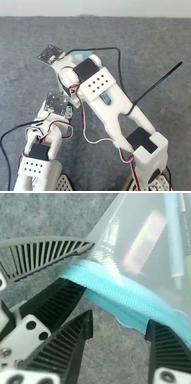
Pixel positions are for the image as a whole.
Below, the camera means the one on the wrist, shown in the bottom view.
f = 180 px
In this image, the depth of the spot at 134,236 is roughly 18cm.
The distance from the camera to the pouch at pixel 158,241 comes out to 18cm.
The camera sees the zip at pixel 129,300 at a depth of 13cm.
